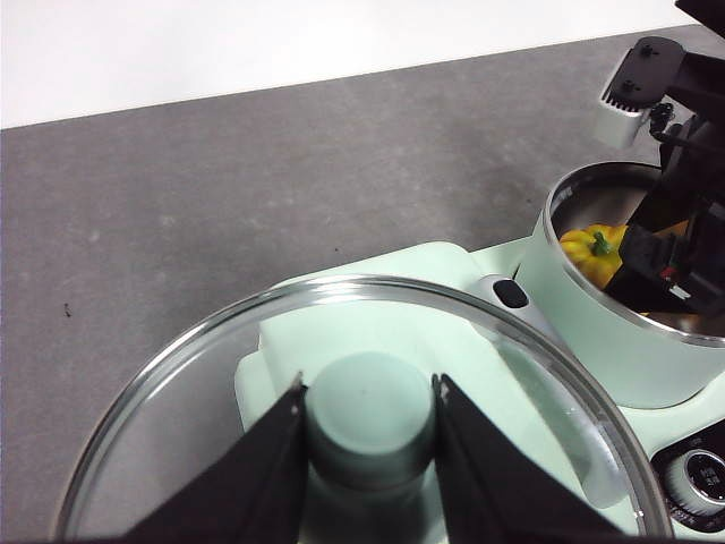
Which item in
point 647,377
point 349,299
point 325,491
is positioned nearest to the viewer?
point 325,491

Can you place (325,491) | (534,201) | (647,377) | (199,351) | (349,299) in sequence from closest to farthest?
(325,491), (199,351), (349,299), (647,377), (534,201)

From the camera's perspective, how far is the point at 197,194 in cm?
53.1

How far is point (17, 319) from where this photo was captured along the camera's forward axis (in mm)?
418

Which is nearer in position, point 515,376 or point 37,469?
point 515,376

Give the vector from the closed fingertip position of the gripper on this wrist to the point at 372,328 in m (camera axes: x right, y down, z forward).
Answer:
(-0.001, -0.009, 0.072)

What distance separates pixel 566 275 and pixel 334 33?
1.566 feet

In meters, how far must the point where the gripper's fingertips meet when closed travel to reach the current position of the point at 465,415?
0.031

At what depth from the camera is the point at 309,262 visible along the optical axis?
482mm

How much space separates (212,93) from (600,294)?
528mm

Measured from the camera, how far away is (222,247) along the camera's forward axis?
1.599 feet

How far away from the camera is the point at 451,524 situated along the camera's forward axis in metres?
0.094

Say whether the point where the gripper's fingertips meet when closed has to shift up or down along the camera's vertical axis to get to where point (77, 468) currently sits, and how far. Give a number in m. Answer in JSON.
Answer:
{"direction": "down", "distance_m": 0.024}

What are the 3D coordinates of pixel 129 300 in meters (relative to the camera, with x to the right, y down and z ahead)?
(-0.205, 0.024, 0.438)

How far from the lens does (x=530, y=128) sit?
0.650 meters

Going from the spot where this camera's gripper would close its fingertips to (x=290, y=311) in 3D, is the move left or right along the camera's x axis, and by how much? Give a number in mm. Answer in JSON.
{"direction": "left", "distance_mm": 30}

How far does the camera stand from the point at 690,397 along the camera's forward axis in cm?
36.4

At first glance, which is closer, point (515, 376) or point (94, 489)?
point (94, 489)

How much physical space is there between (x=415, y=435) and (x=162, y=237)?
444 mm

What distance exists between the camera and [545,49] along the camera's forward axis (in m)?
0.792

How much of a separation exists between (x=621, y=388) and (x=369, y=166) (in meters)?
0.354

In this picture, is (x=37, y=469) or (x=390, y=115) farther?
(x=390, y=115)

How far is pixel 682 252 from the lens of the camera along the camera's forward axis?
11.17 inches

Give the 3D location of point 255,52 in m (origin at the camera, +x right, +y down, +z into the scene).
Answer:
(-0.139, -0.266, 0.624)

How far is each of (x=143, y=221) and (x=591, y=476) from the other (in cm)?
46.1

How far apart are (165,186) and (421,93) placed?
13.88 inches

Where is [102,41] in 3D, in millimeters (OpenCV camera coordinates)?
(-284, -245, 547)
